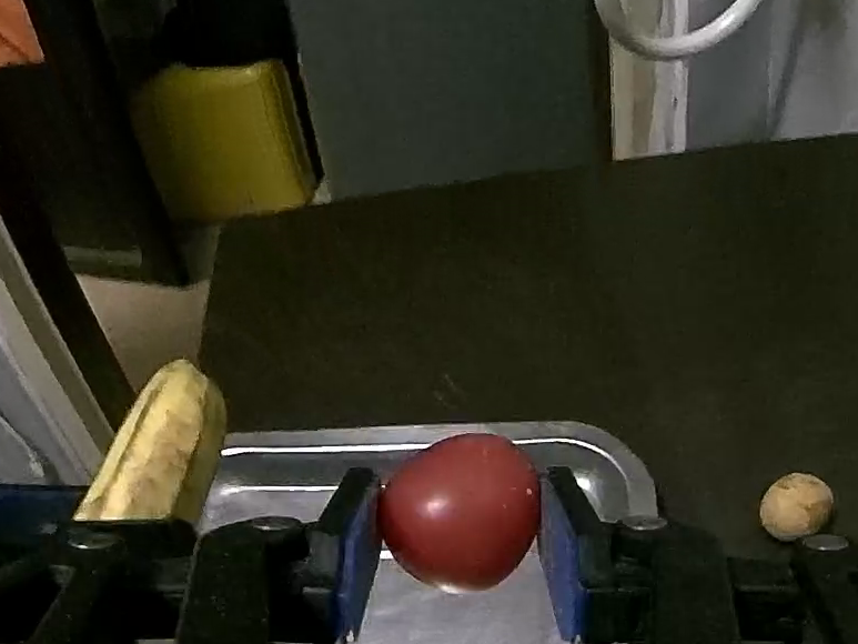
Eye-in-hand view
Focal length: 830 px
Question: How wide is the red fruit at column 458, row 514 from the gripper's point of view in m?
Answer: 0.030m.

Question: camera to the red fruit at column 458, row 514 distance pls
In m, please.
Answer: 0.139m.

Question: Find the distance between the yellow container and the camera. In m, please.
Answer: 1.669m.

